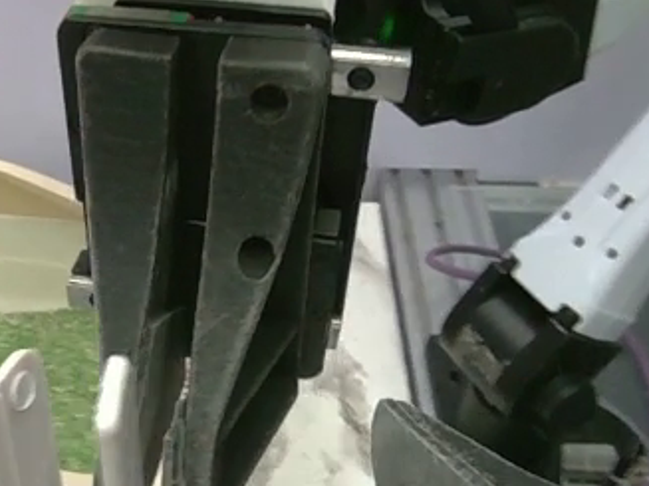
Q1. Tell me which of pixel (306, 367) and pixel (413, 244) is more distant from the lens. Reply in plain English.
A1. Comparing pixel (306, 367) with pixel (413, 244), the object at greater depth is pixel (413, 244).

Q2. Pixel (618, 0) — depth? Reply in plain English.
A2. The depth of pixel (618, 0) is 0.332 meters.

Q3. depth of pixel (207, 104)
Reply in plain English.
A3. The distance from the camera to pixel (207, 104) is 0.186 meters.

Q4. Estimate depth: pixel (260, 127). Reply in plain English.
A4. Along the camera's viewing axis, pixel (260, 127) is 0.180 meters out.

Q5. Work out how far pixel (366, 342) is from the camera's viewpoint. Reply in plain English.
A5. The picture puts pixel (366, 342) at a depth of 0.677 meters.

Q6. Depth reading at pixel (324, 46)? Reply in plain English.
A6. From the lens, pixel (324, 46) is about 0.184 meters away.

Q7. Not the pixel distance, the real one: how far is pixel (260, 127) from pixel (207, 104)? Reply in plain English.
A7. Taking depth into account, pixel (260, 127) and pixel (207, 104) are 0.015 meters apart.

